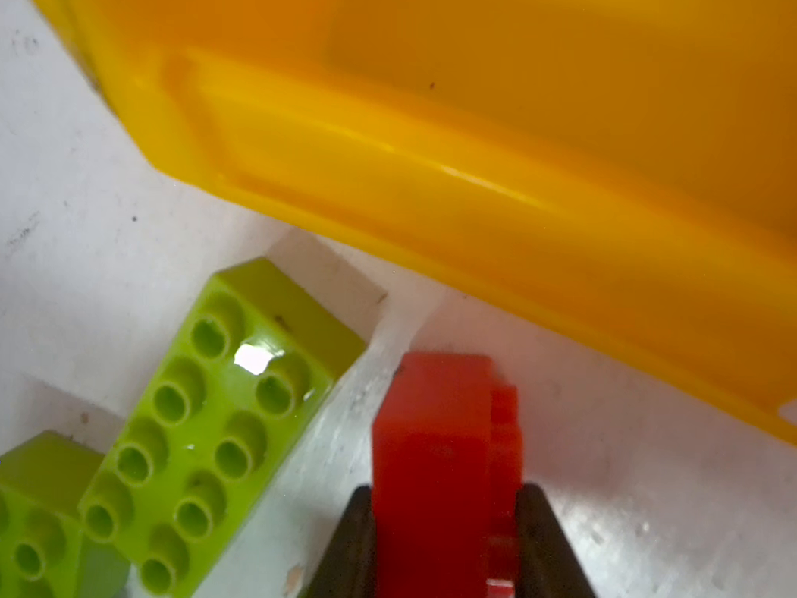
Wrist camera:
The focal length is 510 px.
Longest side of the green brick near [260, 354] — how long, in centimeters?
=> 6.6 centimeters
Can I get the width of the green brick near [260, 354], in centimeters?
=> 3.0 centimeters
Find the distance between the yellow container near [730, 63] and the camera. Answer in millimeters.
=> 91 millimeters
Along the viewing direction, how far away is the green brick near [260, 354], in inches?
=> 3.9 inches
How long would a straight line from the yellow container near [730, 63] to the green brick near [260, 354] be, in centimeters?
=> 10.1 centimeters
